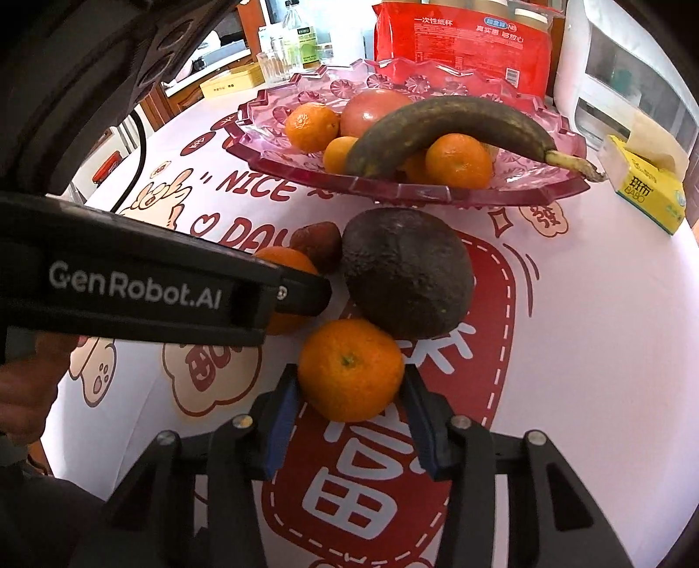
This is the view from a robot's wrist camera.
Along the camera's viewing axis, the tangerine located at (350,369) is 9.9 centimetres out.
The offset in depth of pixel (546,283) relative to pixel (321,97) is -7.1 centimetres.
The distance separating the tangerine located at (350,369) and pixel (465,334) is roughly 7.2 centimetres.
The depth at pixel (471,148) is 11.7 centimetres.
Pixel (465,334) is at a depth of 13.4 centimetres.
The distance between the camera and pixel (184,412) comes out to 12.8 centimetres.
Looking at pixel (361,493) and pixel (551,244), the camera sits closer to pixel (361,493).
